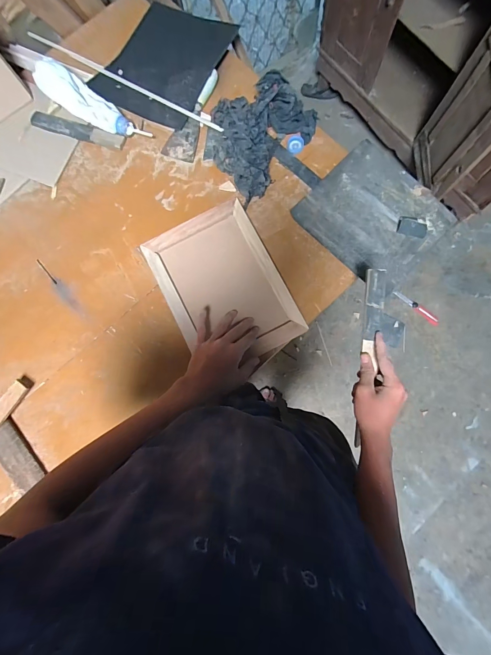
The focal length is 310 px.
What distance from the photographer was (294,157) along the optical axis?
0.627 metres

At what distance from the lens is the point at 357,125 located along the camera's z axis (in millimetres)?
1474

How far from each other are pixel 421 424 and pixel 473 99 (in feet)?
3.677

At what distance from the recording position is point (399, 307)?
134.2 centimetres

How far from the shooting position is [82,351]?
1.937 ft

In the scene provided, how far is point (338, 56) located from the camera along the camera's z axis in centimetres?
127.1

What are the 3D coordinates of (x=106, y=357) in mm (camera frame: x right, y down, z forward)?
(-263, 57, 588)

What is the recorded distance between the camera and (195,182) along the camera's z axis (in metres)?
0.630

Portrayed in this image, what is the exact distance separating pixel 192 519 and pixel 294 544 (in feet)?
0.237

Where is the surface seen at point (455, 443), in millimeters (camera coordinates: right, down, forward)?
(848, 469, 1257)

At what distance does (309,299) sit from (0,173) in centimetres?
68.5

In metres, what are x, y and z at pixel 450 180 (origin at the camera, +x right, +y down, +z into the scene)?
(0.668, -0.477, 1.012)

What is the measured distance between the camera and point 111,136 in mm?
641

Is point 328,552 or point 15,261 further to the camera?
point 15,261

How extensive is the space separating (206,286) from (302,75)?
155.8 centimetres

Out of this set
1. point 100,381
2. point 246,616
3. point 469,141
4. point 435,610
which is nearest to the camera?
point 246,616

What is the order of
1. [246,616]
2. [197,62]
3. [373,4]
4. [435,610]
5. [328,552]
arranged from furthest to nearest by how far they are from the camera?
[435,610]
[373,4]
[197,62]
[328,552]
[246,616]

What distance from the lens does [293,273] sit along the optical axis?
0.588 meters

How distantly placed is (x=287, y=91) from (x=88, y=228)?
0.461 meters

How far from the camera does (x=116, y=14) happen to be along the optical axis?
707 mm

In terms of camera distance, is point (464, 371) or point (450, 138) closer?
point (450, 138)

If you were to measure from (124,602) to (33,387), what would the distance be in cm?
55.4

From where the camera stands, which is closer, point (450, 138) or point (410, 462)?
point (450, 138)
